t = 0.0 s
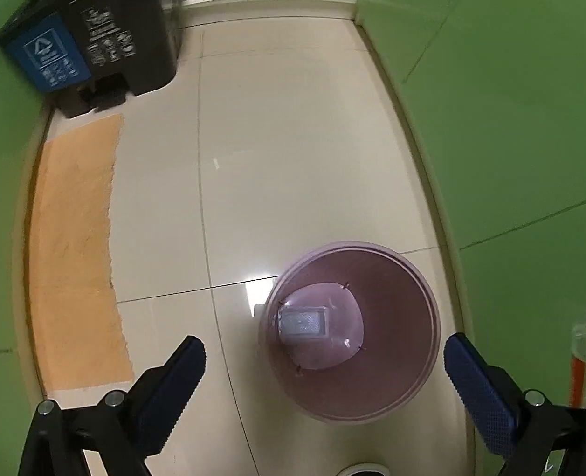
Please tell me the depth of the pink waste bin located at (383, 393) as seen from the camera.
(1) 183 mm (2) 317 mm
(2) 317 mm
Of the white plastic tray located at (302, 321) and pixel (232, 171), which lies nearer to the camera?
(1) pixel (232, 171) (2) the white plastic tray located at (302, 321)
(2) the white plastic tray located at (302, 321)
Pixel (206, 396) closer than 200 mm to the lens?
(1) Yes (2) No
(2) No
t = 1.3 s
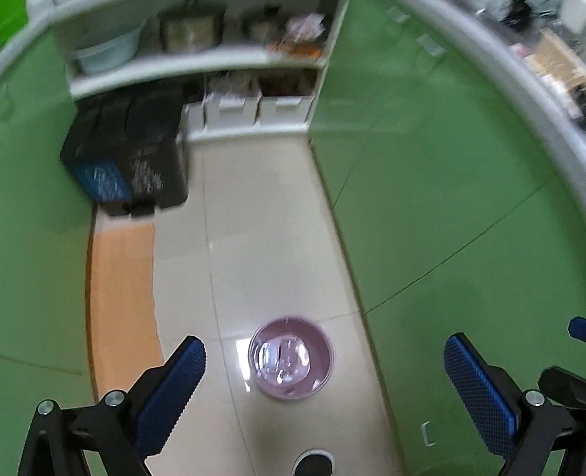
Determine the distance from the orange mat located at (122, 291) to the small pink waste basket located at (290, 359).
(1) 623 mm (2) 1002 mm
(1) 623 mm
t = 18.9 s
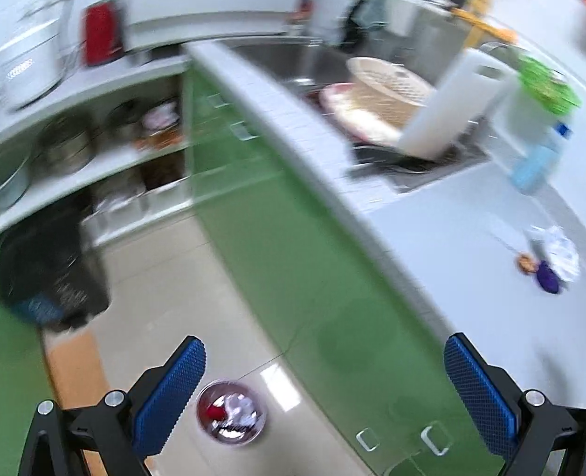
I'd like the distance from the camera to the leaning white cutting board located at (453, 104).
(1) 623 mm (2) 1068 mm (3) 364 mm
(3) 364 mm
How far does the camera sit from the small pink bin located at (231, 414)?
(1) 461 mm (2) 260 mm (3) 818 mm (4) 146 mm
(3) 818 mm
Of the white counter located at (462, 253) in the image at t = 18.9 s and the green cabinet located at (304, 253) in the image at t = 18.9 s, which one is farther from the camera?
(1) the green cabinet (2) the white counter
(1) the green cabinet
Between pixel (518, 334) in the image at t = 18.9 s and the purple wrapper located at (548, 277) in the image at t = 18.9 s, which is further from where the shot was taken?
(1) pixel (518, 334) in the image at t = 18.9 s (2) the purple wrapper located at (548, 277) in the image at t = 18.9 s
(2) the purple wrapper located at (548, 277) in the image at t = 18.9 s
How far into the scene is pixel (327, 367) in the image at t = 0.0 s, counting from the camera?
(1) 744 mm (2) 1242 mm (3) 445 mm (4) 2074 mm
(3) 445 mm
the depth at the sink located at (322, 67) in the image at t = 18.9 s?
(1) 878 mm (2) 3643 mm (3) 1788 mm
(1) 878 mm
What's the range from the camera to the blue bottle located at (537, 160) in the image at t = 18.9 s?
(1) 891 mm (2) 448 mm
(2) 448 mm
